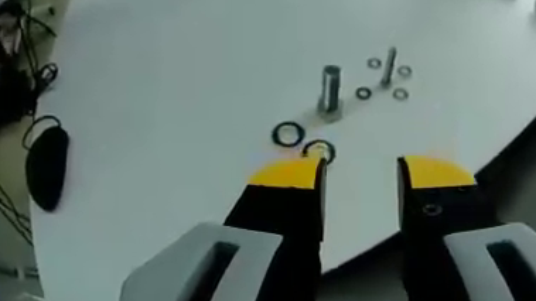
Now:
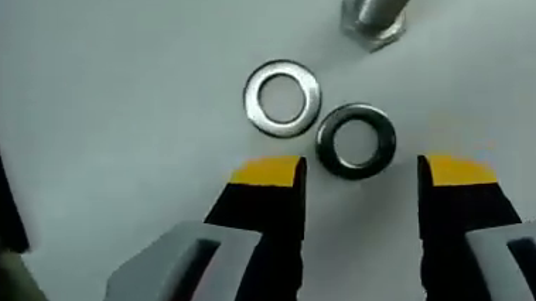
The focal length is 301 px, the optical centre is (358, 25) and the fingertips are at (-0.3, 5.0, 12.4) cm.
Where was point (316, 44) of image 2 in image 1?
[305, 117]
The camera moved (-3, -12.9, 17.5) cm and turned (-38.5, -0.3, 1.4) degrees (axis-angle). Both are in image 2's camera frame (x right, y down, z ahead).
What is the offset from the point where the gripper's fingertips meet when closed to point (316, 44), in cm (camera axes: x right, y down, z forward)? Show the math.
Match in image 1: (305, 117)
Lens distortion: small
Without the rotation = (305, 117) rotated by (38.5, 0.3, -1.4) degrees = (305, -92)
Parallax in y = -92 - 44 = -136 px
Pixels from centre = -92 - 25 = -117 px
Depth = (focal length * move down - pixels from centre * move ahead) / parallax = (301 * (-12.9) - (-117) * 17.5) / (-136) = (-3882.9 - (-2047.5)) / (-136) = -1835.4 / (-136) = 13.5 cm
Right of the camera = (x - centre x) * depth / focal length = (316 - 358) * 13.5 / 301 = -1.9 cm
Down from the camera = (y - centre y) * depth / focal length = (44 - 25) * 13.5 / 301 = 0.9 cm
Offset = (right, down, depth) - fingertips = (-1.9, 0.9, 13.5) - (-0.3, 5.0, 12.4) = (-1.6, -4.1, 1.1) cm
If I closed now, would that point be between the fingertips? no
